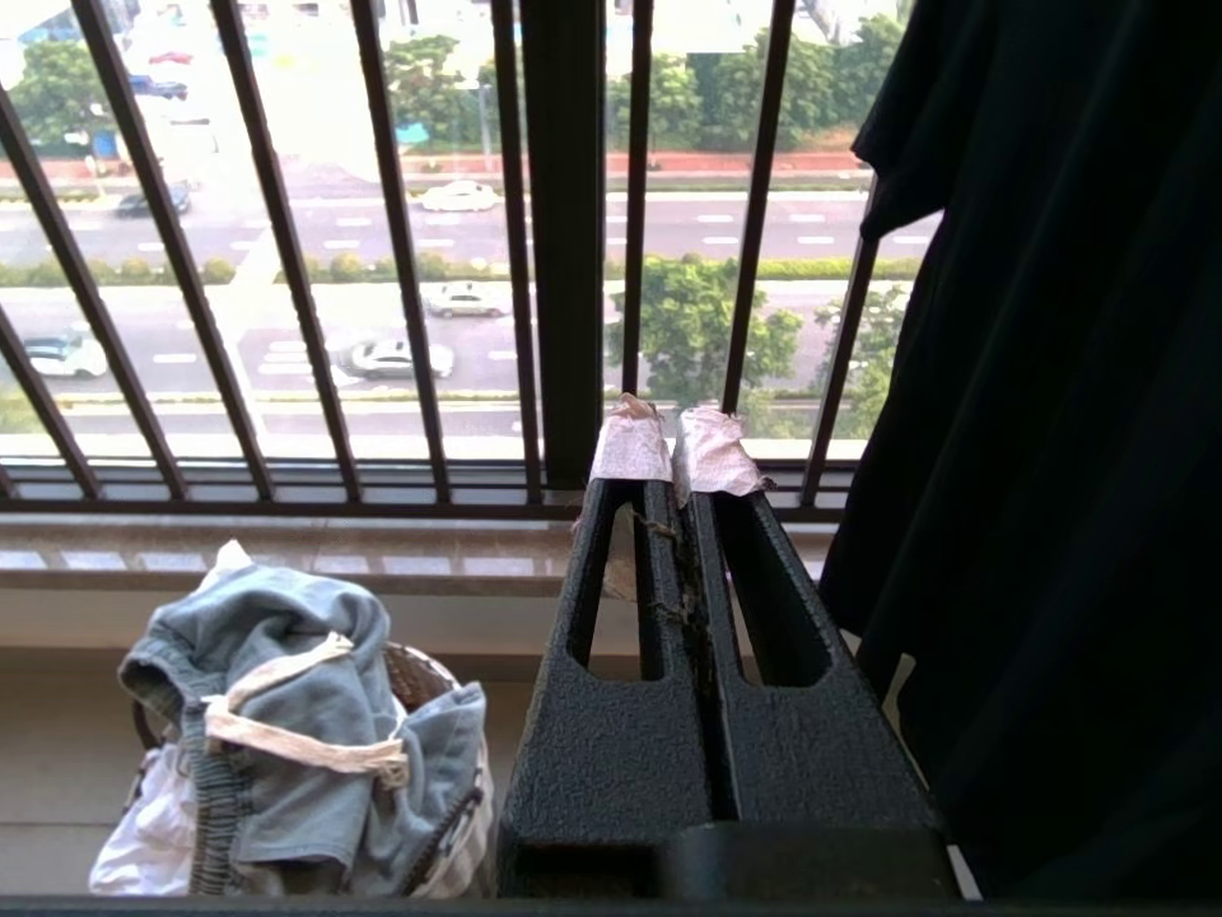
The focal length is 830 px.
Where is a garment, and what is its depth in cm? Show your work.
Pixel: (308, 829)
Opposite edges: (180, 728), (482, 733)
Apparent span = sqrt((482 - 180)**2 + (733 - 728)**2) = 302 px
Real span ~ 29.3 cm
Depth = focal length * real span / apparent span = 830 * 29.3 / 302 = 80.5 cm
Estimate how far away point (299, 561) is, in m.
1.17
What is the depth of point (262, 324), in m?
1.01
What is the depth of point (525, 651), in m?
1.31
